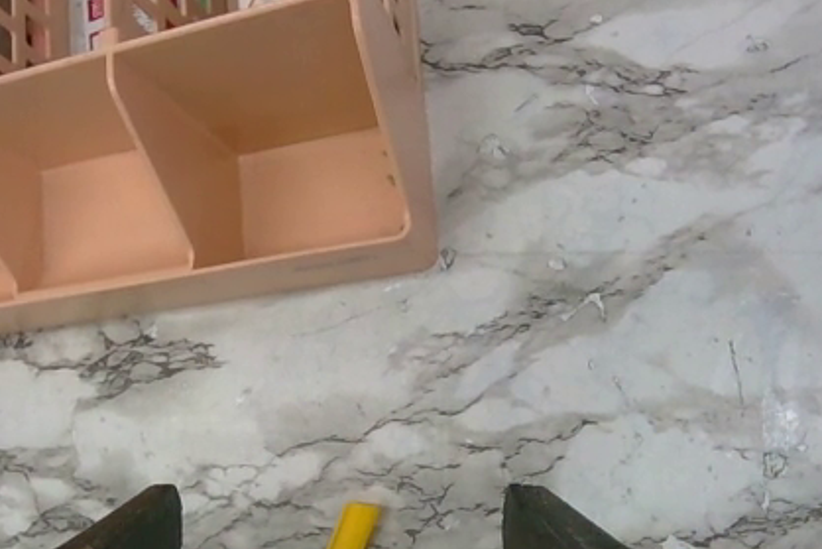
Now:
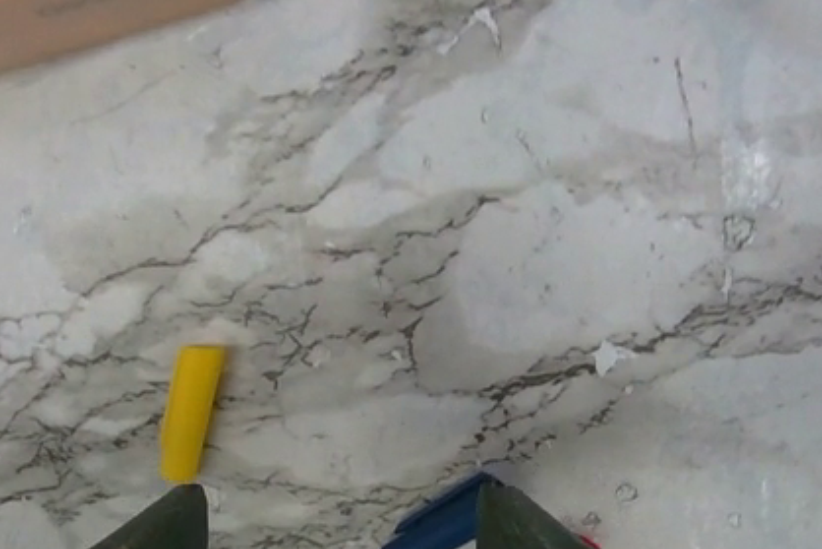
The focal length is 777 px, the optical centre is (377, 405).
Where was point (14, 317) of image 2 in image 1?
[222, 466]
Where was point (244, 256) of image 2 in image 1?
[404, 442]
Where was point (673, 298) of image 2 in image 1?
[724, 508]
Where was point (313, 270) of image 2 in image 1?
[454, 458]
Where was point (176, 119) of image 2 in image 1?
[368, 341]
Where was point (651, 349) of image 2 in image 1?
[707, 545]
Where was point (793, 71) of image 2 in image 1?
[814, 357]
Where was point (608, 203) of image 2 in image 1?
[677, 434]
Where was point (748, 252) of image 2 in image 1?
[782, 480]
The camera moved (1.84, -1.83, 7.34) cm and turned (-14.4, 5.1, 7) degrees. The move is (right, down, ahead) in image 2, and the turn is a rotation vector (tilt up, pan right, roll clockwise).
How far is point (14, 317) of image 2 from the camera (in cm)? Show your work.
In image 1: (222, 466)
Lens distortion: small
With the camera's turn undone = (222, 466) rotated by (14.4, -5.1, -7) degrees = (143, 292)
Parallax in x = 143 − 14 = 129 px
Pixels from centre = 143 − 377 = -234 px
Depth = (focal length × move right − pixels from centre × move ahead) ÷ parallax = (777 × 1.84 − (-234) × 7.34) ÷ 129 = (1429.68 − (-1717.56)) ÷ 129 = 3147.24 ÷ 129 = 24.4 cm
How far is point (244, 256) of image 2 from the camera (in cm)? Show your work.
In image 1: (404, 442)
Lens distortion: small
With the camera's turn undone = (404, 442) rotated by (14.4, -5.1, -7) degrees = (327, 245)
Parallax in x = 327 − 244 = 83 px
Pixels from centre = 327 − 377 = -50 px
Depth = (focal length × move right − pixels from centre × move ahead) ÷ parallax = (777 × 1.84 − (-50) × 7.34) ÷ 83 = (1429.68 − (-367)) ÷ 83 = 1796.68 ÷ 83 = 21.6 cm
